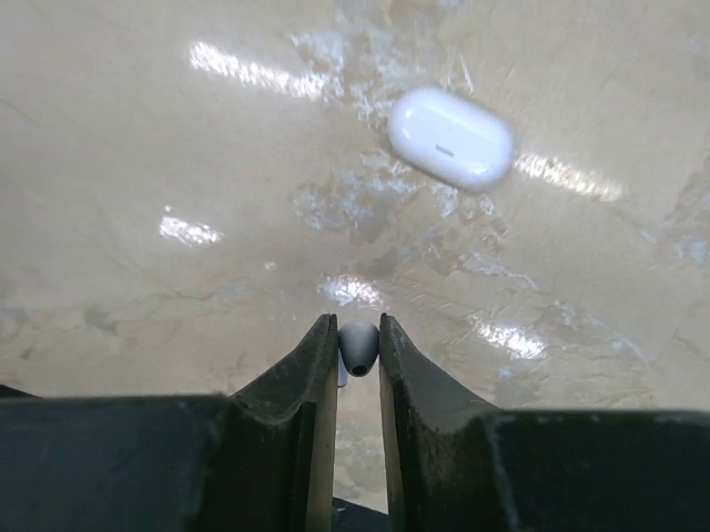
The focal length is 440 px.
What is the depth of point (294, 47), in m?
0.236
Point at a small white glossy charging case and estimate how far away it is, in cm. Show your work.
Location: (449, 137)
Endpoints: (393, 107), (508, 169)
Size in pixels = √((508 − 393)² + (169 − 107)²) = 131 px
Actual size ≈ 6.6 cm
Distance = focal length × actual size / size in pixels = 440 × 6.6 / 131 = 22.2 cm
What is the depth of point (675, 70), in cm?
22.3
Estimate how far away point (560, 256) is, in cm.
24.7
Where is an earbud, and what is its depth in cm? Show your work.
Location: (358, 337)
Endpoints: (358, 320), (358, 376)
Size in pixels = 376 − 320 = 56 px
Actual size ≈ 1.8 cm
Distance = focal length × actual size / size in pixels = 440 × 1.8 / 56 = 14.1 cm
